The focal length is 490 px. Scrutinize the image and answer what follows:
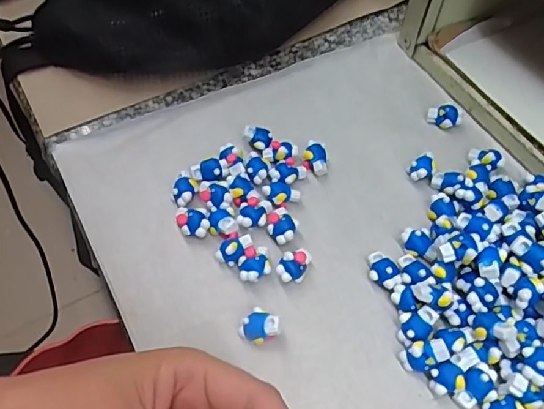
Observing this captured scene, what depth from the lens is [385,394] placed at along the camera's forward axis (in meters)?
0.230

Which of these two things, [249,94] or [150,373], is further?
[249,94]

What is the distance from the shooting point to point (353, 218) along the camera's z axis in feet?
0.942

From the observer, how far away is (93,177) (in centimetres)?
29.6

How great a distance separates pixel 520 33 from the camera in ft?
1.186

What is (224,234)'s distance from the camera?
26.8 centimetres

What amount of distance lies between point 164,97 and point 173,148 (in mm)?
44

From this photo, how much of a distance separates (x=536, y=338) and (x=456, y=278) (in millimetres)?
46

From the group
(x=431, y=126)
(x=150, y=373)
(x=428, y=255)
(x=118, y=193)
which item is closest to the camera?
(x=150, y=373)

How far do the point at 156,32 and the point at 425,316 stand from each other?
244mm

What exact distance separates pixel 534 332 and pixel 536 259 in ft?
0.119

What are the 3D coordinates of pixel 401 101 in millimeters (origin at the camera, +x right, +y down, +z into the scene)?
(89, -71, 337)

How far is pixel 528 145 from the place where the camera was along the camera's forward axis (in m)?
0.304

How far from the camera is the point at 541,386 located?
0.707 feet

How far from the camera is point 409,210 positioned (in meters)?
0.286

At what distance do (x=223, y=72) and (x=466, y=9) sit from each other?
17.4 cm

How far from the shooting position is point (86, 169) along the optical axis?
0.971 feet

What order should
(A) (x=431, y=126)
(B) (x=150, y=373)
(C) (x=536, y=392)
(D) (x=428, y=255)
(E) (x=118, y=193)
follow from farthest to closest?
(A) (x=431, y=126) > (E) (x=118, y=193) > (D) (x=428, y=255) > (C) (x=536, y=392) > (B) (x=150, y=373)

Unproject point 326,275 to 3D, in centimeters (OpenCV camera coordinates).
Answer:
(3.0, 3.8, 26.7)

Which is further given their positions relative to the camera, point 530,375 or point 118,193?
point 118,193

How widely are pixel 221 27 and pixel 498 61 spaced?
209 millimetres

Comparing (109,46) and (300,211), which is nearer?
(300,211)

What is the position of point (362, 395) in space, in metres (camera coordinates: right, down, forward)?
(0.042, 0.089, 0.229)
